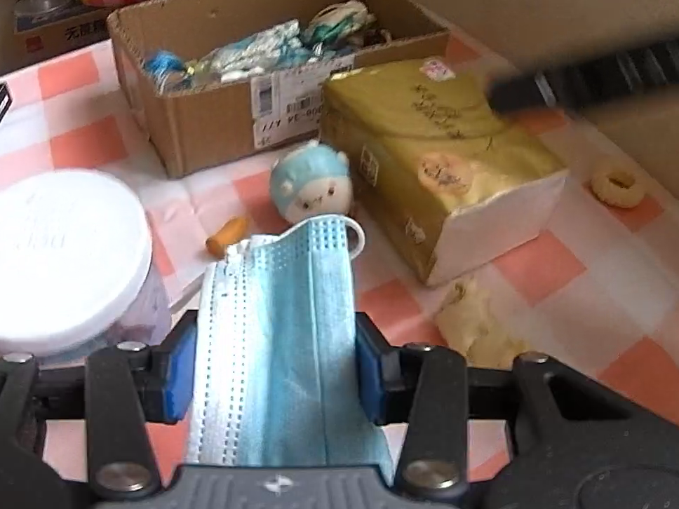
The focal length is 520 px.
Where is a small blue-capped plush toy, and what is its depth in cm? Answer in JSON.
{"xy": [312, 188], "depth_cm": 28.4}
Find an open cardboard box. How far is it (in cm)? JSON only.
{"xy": [214, 121], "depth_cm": 32.2}
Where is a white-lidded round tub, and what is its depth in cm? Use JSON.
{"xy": [52, 254], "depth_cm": 21.3}
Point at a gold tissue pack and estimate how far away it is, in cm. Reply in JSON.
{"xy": [438, 156], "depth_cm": 26.7}
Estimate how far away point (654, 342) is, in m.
0.24
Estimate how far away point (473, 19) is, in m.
0.49
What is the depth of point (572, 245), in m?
0.30
